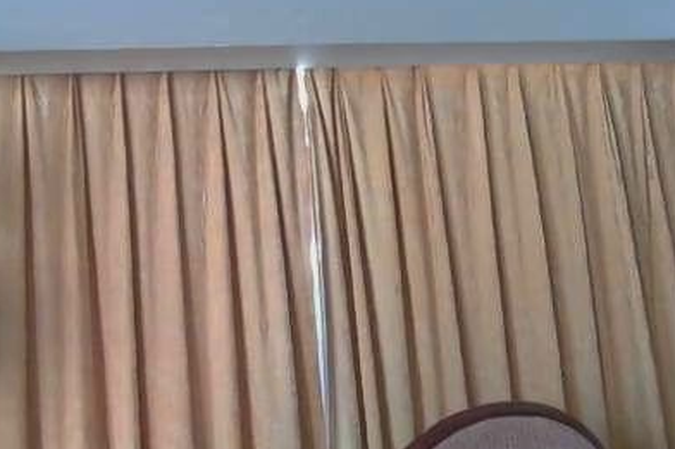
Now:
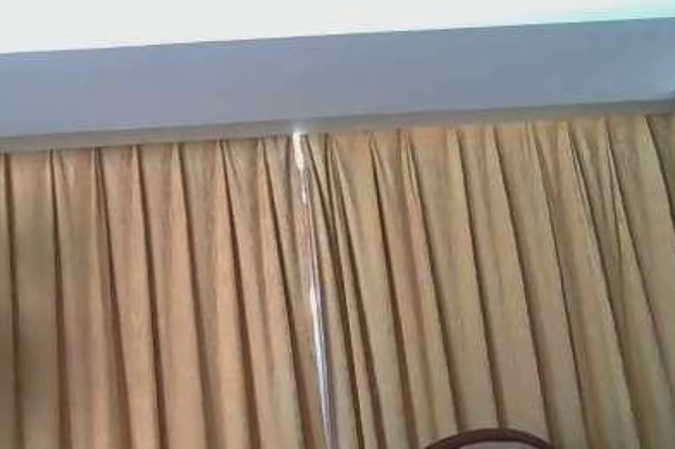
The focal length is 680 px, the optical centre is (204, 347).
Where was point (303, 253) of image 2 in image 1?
[304, 202]
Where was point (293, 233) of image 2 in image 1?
[293, 179]
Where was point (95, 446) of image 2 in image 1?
[66, 411]
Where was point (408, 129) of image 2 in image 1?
[425, 67]
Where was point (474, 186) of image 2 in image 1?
[494, 134]
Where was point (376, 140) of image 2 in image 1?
[388, 78]
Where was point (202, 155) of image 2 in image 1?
[194, 88]
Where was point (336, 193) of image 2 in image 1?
[342, 136]
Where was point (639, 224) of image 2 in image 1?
[672, 182]
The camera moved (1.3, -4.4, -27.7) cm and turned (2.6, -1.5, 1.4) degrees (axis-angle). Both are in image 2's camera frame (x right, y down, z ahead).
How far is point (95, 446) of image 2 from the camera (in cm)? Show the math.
Same point in image 1: (66, 411)
Lens distortion: small
With the camera's turn undone = (66, 411) rotated by (-2.6, 1.5, -1.4) degrees = (86, 445)
Shift in x = 86 - 95 = -9 px, too small to triangulate
Depth ≈ 253.6 cm
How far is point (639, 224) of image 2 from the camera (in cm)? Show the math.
Same point in image 1: (672, 182)
Lens distortion: small
With the camera's turn undone = (672, 182) rotated by (-2.6, 1.5, -1.4) degrees = (690, 200)
Shift in x = 690 - 639 = 51 px
Pixels from centre = 690 - 204 = 486 px
Depth = (focal length × move right - pixels from centre × move ahead) / shift = (680 × 1.3 - 486 × (-27.7)) / 51 = (884 - (-13462.2)) / 51 = 14346.2 / 51 = 281.3 cm
